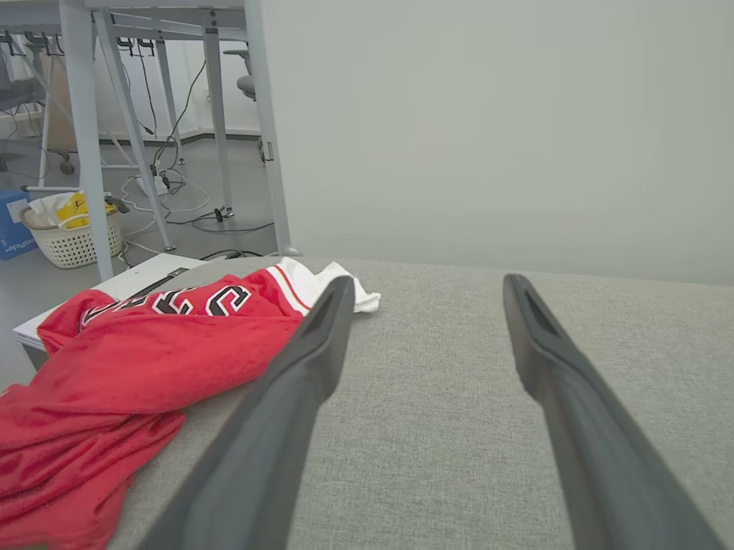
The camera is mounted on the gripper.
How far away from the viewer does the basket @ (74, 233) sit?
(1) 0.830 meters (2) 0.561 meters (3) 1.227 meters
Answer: (3)
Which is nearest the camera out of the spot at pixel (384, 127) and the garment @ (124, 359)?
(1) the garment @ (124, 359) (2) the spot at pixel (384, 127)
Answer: (1)
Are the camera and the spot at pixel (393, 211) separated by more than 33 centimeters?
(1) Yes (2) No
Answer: (1)
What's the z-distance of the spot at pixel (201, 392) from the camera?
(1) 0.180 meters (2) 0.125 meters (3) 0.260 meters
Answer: (3)
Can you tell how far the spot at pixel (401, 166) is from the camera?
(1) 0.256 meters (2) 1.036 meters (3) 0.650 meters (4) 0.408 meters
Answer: (3)
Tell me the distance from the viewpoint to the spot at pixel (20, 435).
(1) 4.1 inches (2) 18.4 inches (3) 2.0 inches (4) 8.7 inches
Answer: (4)
